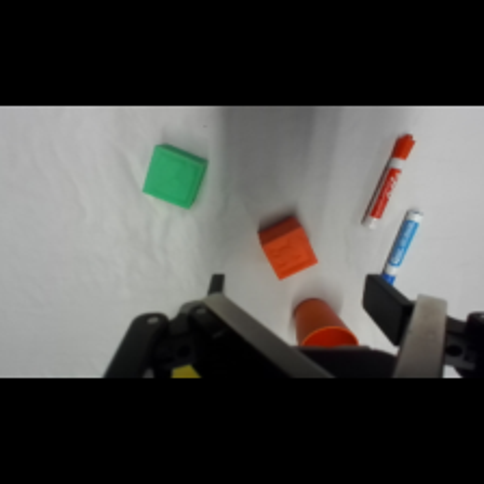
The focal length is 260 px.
Were the red cube seen at 286,245 swapped with the green cube seen at 176,176, would the red cube seen at 286,245 move toward the left side of the frame?
A. no B. yes
=> B.
If my eyes are on the green cube seen at 176,176 and I'm where the camera is, should I glance right or left to spot the red cube seen at 286,245?
A. right B. left
=> A.
